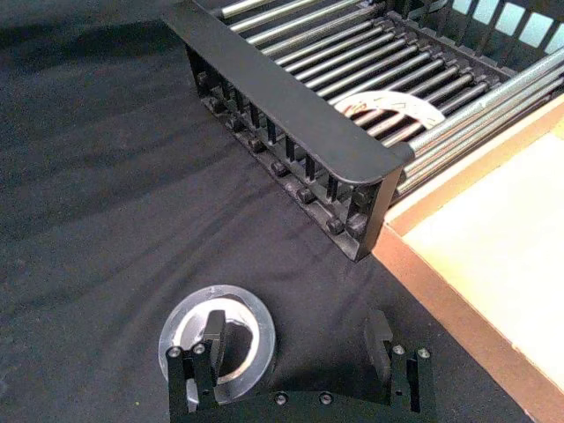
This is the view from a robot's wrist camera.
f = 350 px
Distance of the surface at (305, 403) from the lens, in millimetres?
113mm.
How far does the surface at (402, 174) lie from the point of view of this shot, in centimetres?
18.2cm.
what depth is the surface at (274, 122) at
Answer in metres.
0.178m.
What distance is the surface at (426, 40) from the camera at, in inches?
13.5in.
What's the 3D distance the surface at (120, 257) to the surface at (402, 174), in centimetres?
18.7cm.
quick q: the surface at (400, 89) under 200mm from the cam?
No.
